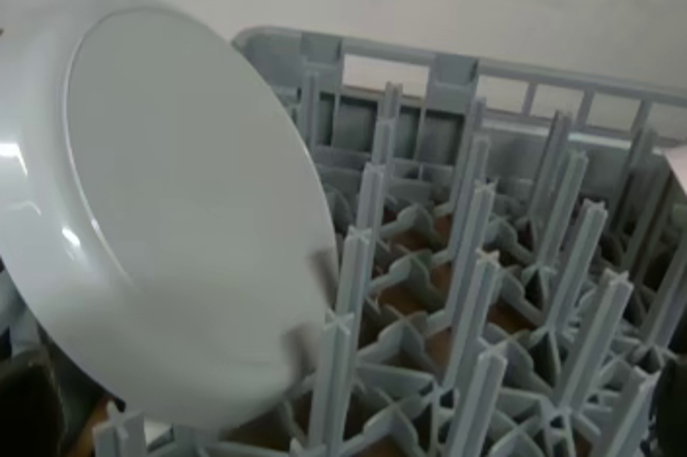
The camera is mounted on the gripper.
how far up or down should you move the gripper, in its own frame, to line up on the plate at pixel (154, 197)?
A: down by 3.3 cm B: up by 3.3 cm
A
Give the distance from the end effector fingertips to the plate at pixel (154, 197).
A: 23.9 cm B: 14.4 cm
B
